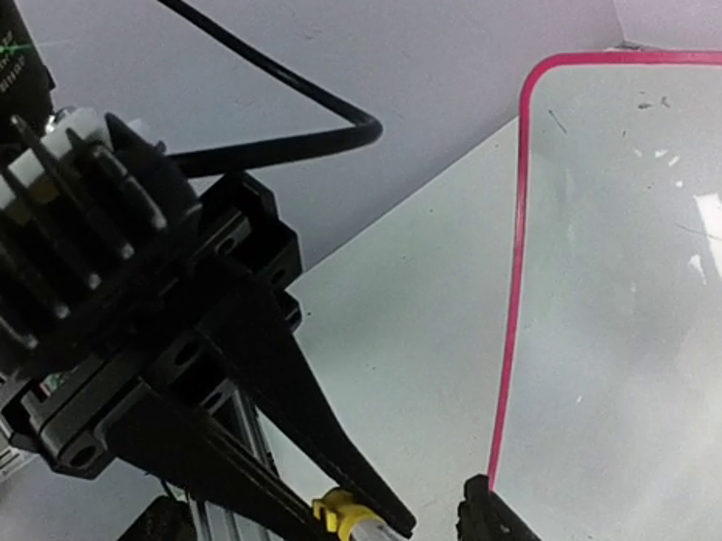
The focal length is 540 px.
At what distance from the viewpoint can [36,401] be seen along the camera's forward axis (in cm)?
11.7

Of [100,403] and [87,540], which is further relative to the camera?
[87,540]

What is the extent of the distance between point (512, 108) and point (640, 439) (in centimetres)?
62.4

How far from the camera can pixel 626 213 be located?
0.218m

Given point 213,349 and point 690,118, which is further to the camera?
point 690,118

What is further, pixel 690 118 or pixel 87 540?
pixel 87 540

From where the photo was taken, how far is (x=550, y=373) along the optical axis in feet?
0.875

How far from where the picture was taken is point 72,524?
1.805 ft

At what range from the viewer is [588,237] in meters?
0.236

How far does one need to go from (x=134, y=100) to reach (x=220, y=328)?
0.526 m

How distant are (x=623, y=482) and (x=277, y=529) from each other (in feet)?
0.636

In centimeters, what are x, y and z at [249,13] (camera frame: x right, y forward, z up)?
(-12.5, 56.0, 29.7)

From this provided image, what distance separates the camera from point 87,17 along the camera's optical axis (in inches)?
19.35

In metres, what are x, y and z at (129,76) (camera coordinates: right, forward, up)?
(-0.260, 0.541, 0.220)

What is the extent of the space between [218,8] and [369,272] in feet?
1.181

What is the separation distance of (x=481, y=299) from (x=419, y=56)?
34.0cm

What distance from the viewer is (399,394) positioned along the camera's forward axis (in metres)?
0.491

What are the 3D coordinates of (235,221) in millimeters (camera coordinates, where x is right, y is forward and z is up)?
(-35, 148, 14)

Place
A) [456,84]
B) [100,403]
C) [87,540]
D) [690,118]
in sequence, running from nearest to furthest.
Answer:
[100,403], [690,118], [87,540], [456,84]

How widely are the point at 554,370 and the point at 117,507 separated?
1.706 ft

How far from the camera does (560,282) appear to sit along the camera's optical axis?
0.253 metres

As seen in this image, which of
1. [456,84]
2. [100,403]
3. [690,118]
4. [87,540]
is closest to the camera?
[100,403]

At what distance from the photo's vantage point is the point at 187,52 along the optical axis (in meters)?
0.554
